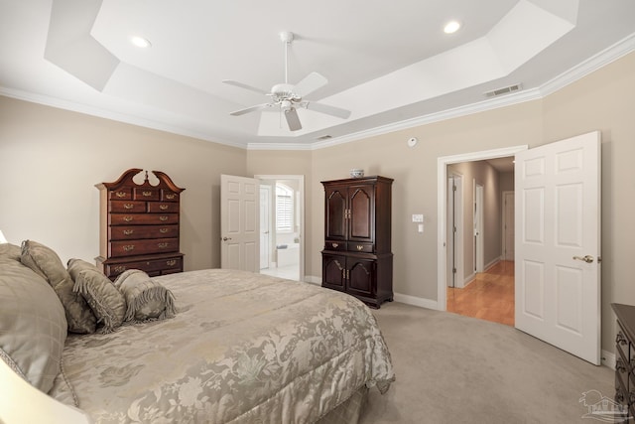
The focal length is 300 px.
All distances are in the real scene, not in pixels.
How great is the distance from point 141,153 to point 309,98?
8.03 ft

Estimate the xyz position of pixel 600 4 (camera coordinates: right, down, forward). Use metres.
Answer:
(1.93, -1.41, 2.03)

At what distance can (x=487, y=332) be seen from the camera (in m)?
3.24

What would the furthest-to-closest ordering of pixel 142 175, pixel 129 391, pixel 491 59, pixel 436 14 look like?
pixel 142 175 > pixel 491 59 > pixel 436 14 > pixel 129 391

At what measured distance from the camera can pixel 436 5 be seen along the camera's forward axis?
2.38m

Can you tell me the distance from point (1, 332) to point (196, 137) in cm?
436

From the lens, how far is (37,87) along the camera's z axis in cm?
313

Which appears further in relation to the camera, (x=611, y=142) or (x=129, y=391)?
(x=611, y=142)

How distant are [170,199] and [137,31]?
191 cm

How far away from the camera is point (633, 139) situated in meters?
2.40

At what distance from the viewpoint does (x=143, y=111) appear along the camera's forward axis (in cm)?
382

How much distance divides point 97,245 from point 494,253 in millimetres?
8443

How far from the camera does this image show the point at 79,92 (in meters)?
3.26

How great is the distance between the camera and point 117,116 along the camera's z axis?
12.7 ft

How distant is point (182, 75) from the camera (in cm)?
355

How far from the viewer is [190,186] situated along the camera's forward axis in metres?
4.65

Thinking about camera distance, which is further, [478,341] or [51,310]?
[478,341]

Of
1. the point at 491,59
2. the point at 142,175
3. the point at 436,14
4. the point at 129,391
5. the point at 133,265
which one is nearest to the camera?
the point at 129,391

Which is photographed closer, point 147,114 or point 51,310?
point 51,310

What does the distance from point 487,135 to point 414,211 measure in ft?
4.29

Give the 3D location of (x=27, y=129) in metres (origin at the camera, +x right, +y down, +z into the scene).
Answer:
(-3.15, -0.89, 3.24)

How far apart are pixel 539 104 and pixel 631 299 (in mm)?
2072

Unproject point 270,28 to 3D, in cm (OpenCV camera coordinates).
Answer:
(-42, -164, 267)
